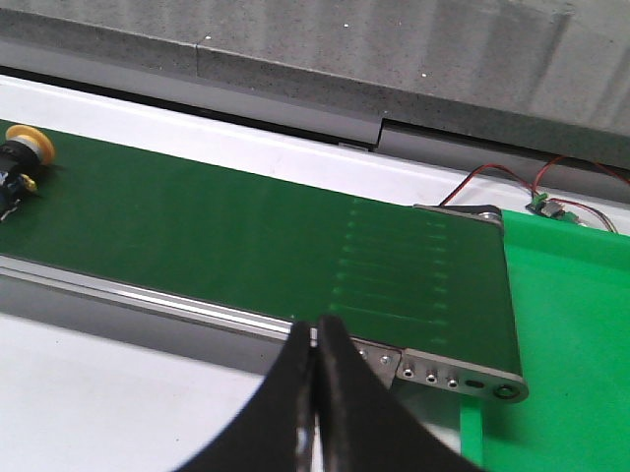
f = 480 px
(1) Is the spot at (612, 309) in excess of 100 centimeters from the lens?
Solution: No.
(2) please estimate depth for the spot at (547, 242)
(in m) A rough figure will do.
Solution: About 0.47 meters from the camera.
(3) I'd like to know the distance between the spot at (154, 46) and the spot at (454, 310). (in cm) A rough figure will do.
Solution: roughly 43 centimeters
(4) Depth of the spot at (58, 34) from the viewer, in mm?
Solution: 553 millimeters from the camera.
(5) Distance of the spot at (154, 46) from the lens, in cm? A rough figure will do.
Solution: That's 54 centimeters.
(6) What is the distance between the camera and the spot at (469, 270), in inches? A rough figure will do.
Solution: About 14 inches.
